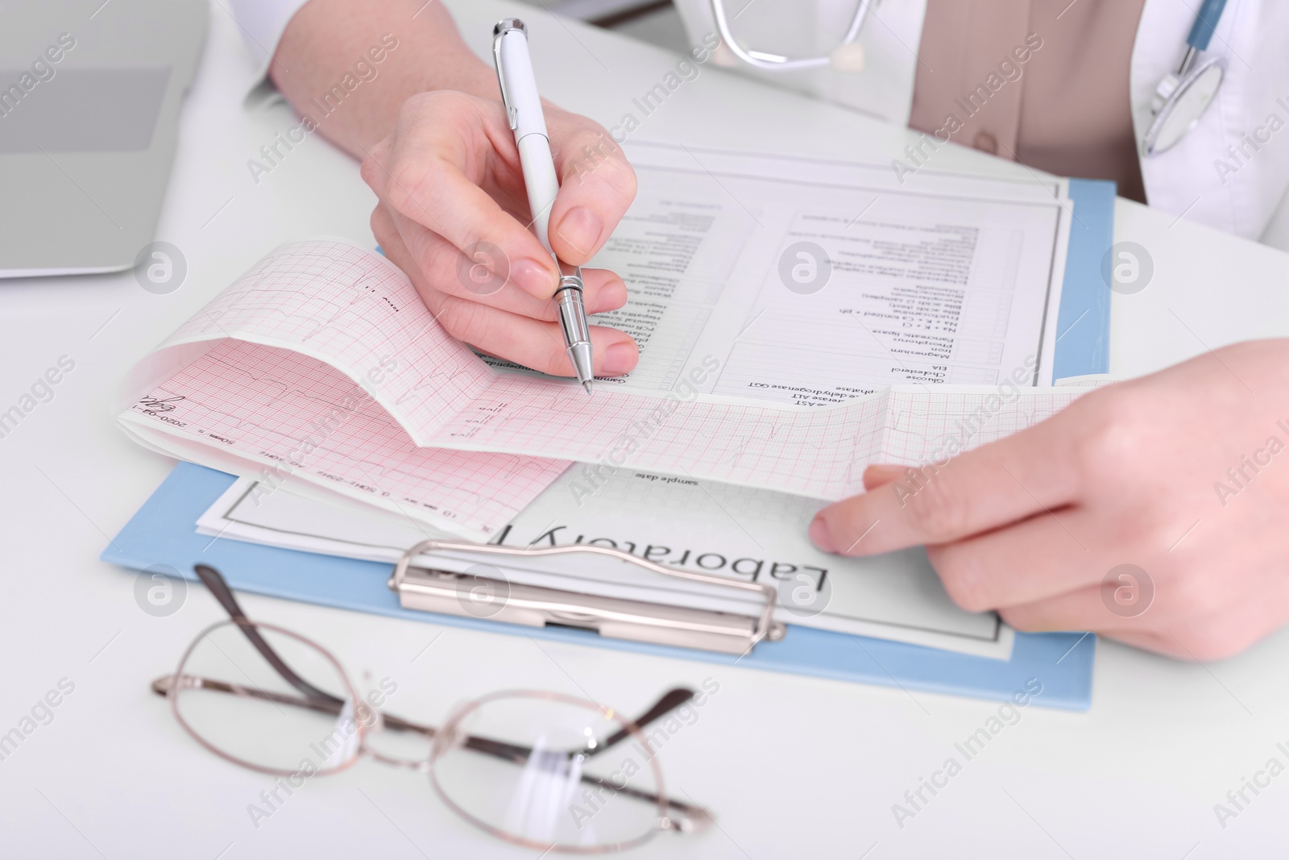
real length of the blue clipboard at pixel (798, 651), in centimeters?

approx. 27.7 centimeters

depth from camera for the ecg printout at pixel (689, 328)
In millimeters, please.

approx. 435 millimeters

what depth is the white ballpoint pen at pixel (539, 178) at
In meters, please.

approx. 0.411 meters

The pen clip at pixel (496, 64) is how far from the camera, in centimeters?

approx. 42.5 centimeters

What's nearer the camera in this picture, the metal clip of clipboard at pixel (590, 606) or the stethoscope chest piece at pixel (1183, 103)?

the metal clip of clipboard

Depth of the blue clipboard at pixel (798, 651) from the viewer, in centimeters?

approx. 33.0 centimeters

